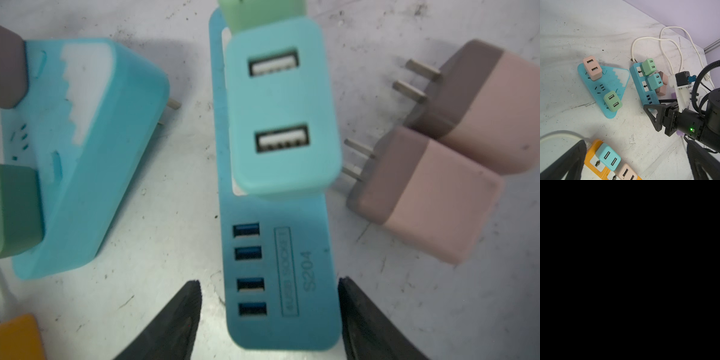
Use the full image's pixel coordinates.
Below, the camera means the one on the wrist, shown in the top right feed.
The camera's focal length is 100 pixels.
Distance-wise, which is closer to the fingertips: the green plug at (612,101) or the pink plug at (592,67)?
green plug

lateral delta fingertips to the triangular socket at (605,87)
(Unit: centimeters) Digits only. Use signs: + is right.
-8.1

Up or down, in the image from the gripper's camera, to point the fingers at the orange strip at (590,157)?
down

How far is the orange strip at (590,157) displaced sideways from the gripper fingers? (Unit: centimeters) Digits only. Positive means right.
-9.8

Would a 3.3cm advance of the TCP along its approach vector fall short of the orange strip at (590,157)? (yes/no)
Yes

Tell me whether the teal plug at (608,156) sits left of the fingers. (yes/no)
Yes

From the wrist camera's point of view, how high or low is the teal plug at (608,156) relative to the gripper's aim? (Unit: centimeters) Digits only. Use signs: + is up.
-10.3

